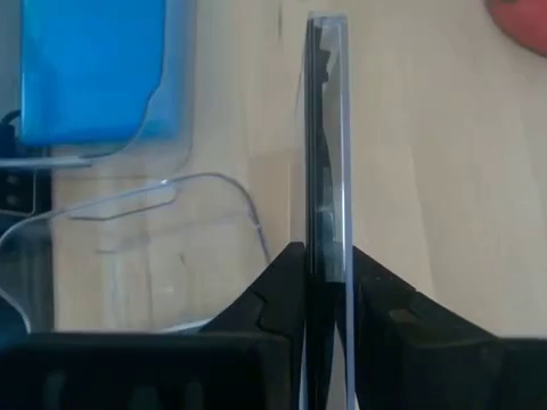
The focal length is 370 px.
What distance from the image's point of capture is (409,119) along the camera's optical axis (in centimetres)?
31.2

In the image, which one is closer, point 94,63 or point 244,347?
point 244,347

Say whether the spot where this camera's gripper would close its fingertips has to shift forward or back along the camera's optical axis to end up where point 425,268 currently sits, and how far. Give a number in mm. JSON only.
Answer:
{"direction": "forward", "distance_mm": 186}

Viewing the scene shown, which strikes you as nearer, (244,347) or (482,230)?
(244,347)

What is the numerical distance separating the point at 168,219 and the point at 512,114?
0.306 metres

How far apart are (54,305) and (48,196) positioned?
0.099 metres

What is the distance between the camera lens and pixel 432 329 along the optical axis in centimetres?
5.9

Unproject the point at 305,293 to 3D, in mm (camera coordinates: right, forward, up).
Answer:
(8, 86, -21)

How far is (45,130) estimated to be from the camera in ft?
1.067

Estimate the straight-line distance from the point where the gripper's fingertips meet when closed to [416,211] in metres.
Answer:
0.220

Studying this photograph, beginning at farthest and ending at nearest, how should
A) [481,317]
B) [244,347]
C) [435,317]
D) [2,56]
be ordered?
[2,56]
[481,317]
[435,317]
[244,347]

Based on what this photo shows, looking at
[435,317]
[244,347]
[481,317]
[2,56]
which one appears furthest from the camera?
[2,56]

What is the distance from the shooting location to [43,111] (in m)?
0.326

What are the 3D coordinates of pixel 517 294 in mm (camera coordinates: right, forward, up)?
(192, 284, -70)

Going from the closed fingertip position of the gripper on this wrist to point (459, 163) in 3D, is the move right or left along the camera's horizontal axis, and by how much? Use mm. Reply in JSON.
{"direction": "right", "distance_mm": 142}

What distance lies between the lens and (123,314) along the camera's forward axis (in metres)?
0.320

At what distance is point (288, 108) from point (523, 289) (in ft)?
0.793

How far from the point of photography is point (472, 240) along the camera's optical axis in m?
0.293

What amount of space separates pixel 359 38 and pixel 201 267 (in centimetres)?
24.5

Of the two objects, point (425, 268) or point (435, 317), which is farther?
point (425, 268)

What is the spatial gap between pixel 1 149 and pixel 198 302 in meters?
0.216

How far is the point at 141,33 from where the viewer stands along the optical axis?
0.322 metres

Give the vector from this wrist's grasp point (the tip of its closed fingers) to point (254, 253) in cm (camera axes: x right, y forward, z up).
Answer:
(-2.9, 20.5, -2.2)

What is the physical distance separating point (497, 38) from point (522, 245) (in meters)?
0.178

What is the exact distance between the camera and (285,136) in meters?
0.324

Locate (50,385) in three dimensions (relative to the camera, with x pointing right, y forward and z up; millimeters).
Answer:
(-22, 36, -18)

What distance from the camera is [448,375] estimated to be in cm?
4.5
